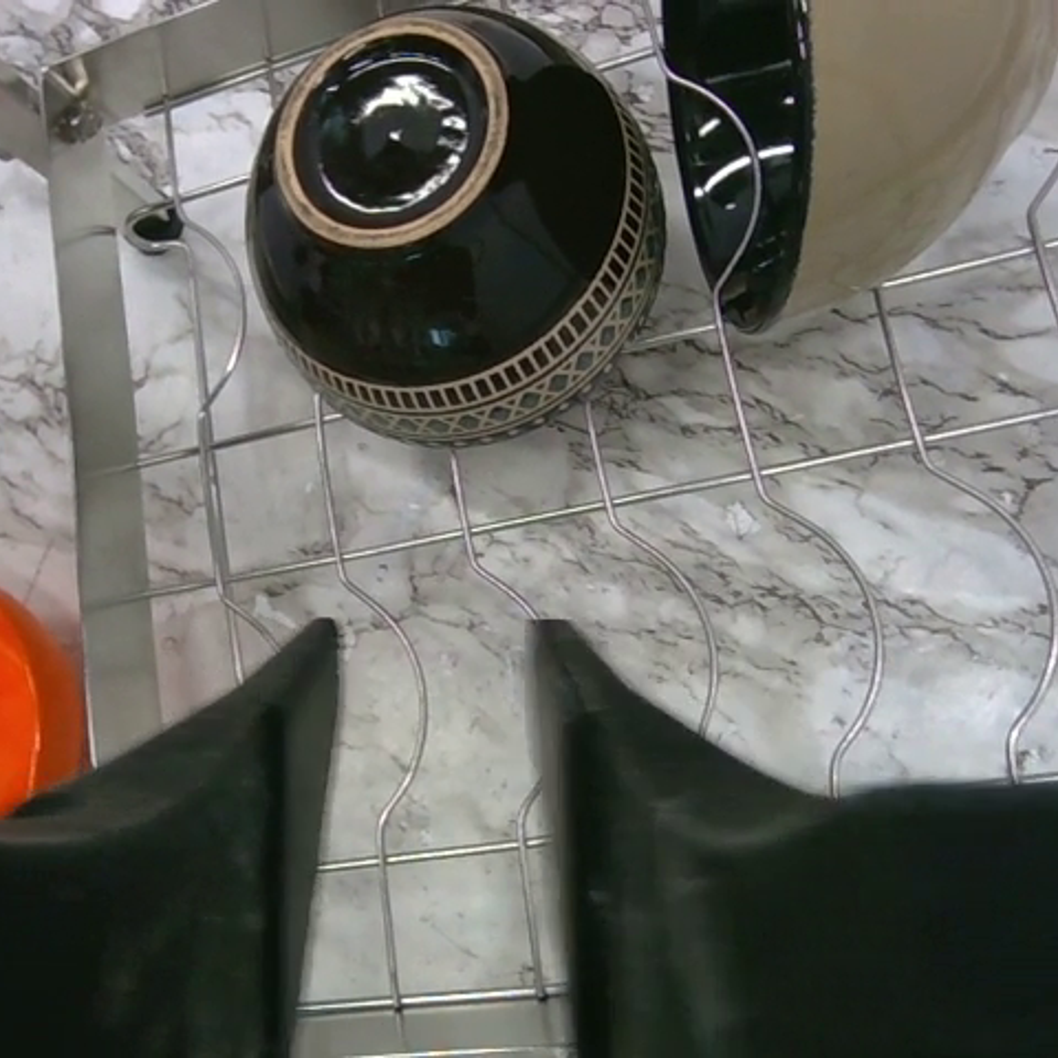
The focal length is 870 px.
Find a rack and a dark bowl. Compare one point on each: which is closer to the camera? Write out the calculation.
Rack: at (695, 512), depth ≈ 26.4 cm
Dark bowl: at (455, 199), depth ≈ 18.0 cm
Comparison: 18.0 < 26.4
Answer: dark bowl
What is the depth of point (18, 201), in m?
0.354
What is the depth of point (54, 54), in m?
0.361
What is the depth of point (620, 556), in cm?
26.8
